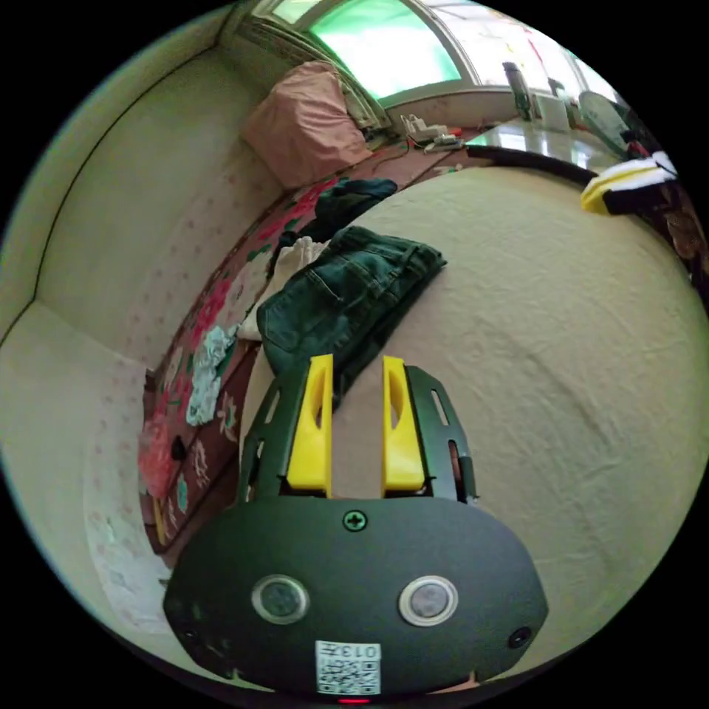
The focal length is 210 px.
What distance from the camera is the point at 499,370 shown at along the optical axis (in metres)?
0.239

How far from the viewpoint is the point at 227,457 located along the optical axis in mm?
621

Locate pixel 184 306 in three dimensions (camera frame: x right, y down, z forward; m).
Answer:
(-2.288, -0.725, 2.116)

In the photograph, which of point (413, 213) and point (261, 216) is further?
point (261, 216)

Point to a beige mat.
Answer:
(554, 333)

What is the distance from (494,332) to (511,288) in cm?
9.0

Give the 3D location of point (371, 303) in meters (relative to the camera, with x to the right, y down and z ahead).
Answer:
(0.024, -0.095, 0.332)

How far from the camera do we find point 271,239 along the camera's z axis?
4.269 ft

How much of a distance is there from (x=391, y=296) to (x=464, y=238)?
0.216 metres

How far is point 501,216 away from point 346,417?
52.5 cm

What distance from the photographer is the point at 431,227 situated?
15.84 inches

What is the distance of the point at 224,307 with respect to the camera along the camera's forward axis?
4.096 ft

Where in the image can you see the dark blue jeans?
[347,295]

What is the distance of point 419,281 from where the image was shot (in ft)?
1.124

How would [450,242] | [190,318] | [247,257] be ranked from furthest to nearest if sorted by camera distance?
[190,318]
[247,257]
[450,242]

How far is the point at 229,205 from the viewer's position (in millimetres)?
1765

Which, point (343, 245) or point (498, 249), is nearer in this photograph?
point (498, 249)

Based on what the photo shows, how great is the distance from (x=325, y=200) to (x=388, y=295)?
2.181 feet

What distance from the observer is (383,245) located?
366mm
